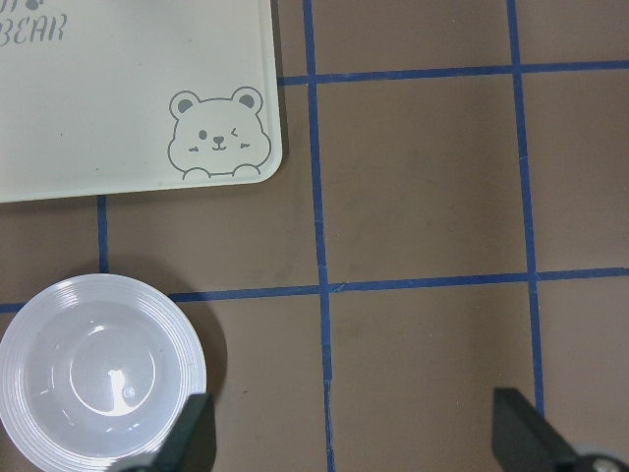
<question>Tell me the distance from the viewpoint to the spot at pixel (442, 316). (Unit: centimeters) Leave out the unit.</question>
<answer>51.8</answer>
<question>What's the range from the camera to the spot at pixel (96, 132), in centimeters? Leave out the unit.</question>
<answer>51.3</answer>
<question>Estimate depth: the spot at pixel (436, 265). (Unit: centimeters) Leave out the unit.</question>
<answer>52.0</answer>
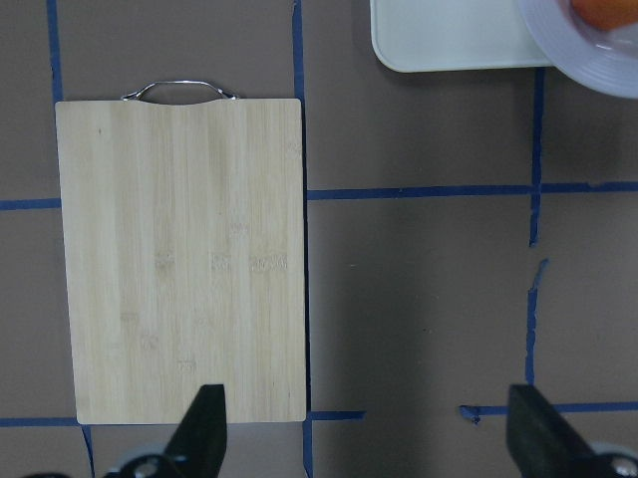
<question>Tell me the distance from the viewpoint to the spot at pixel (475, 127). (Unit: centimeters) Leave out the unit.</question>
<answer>46.7</answer>
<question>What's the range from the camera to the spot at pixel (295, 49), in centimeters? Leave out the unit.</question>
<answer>45.8</answer>
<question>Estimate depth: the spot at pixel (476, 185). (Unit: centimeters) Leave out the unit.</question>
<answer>47.2</answer>
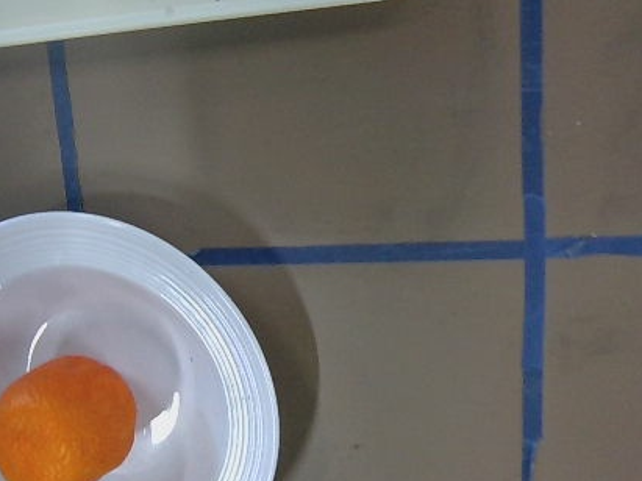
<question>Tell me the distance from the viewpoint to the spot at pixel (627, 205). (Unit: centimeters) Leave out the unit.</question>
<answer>35.3</answer>
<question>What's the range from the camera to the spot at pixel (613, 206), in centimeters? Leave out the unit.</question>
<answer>35.4</answer>
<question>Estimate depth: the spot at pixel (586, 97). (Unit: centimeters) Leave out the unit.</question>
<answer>34.7</answer>
